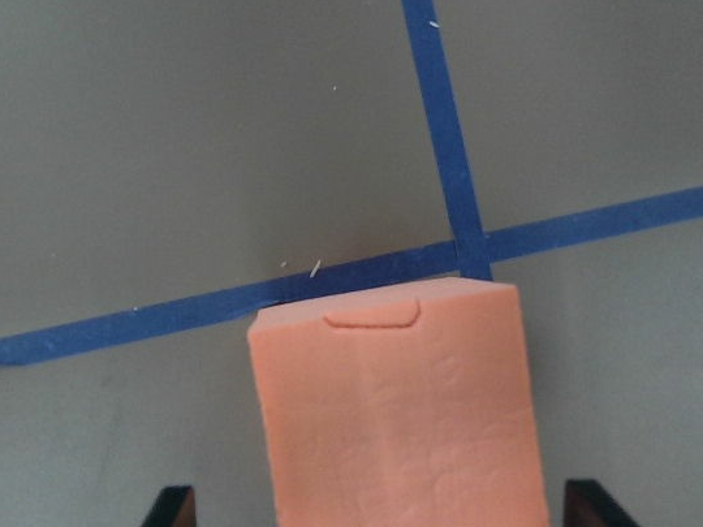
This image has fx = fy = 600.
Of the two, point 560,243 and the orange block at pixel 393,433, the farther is point 560,243.
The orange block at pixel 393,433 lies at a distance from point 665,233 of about 5 inches.
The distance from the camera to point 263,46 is 7 inches.
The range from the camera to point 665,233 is 8 inches.
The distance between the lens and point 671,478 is 8 inches.
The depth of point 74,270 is 7 inches.
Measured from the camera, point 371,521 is 5 inches away.
